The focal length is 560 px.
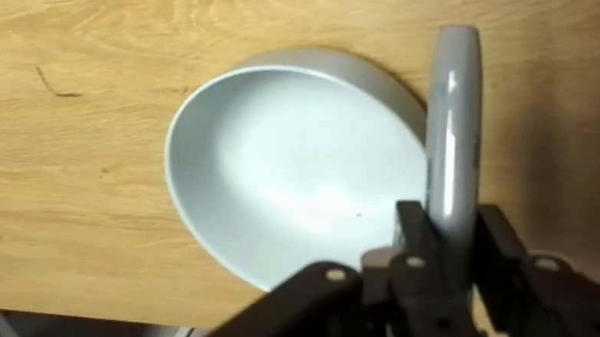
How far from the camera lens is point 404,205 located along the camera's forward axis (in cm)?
16.2

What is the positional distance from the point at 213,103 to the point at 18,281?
1.273ft

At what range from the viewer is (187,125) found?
0.340m

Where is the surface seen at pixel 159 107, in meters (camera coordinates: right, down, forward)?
(-0.100, -0.044, 0.414)

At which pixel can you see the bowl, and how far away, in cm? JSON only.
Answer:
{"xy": [301, 143], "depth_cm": 38.0}

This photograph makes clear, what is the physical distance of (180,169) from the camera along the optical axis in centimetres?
35.9

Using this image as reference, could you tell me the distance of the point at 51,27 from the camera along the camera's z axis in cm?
40.7

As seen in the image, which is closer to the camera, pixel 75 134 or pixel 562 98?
pixel 562 98

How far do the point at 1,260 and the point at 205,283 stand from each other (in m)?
0.234

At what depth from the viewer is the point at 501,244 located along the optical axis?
0.139 metres

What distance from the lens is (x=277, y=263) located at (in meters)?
0.393

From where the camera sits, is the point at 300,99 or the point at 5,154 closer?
the point at 300,99

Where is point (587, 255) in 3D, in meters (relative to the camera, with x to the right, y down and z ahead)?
(0.193, 0.059, 0.365)

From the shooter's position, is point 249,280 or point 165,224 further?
point 165,224

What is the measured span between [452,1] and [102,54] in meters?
0.242

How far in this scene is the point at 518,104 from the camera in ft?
1.068

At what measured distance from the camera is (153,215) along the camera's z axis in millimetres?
480

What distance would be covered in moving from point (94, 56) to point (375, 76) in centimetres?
21.1
